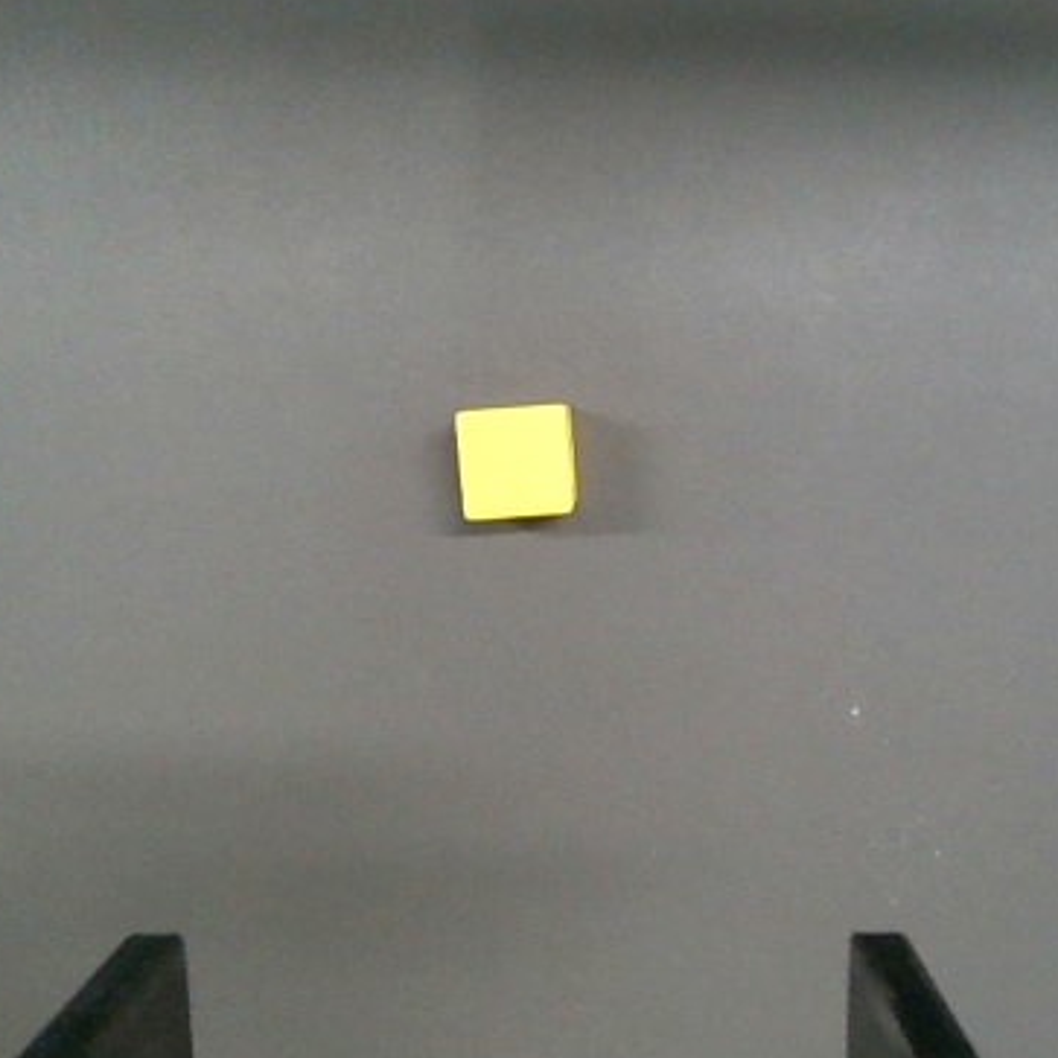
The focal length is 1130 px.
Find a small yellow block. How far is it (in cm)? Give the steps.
Pixel: (514, 447)
Endpoints: (458, 466), (571, 459)
Span in the image = √((571 - 458)² + (466 - 459)²) = 113 px
True span ≈ 5.2 cm
Distance from the camera = focal length × true span / span in the image = 1130 × 5.2 / 113 = 52.0 cm
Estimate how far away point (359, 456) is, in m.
0.565
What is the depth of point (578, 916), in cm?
59.2
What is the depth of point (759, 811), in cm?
58.1
